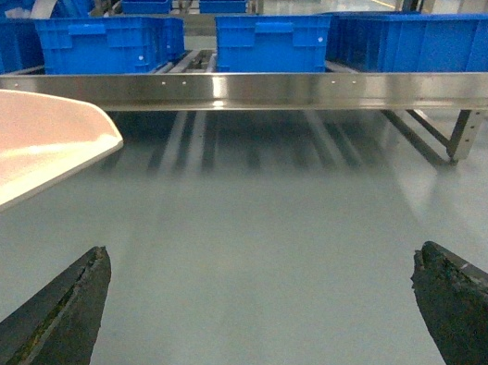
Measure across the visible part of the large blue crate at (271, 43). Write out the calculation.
Physical span ~ 29.6 cm
Endpoints: (218, 43), (325, 43)
Span in pixels = 325 - 218 = 107 px
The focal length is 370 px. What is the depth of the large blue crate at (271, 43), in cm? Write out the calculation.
Distance from the camera = focal length * physical span / span in pixels = 370 * 29.6 / 107 = 102.4 cm
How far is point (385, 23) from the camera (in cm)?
103.6
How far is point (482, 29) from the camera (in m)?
1.062
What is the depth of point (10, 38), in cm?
116.4
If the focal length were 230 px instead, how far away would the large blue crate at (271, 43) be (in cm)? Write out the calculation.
Distance from the camera = focal length * physical span / span in pixels = 230 * 29.6 / 107 = 63.6 cm
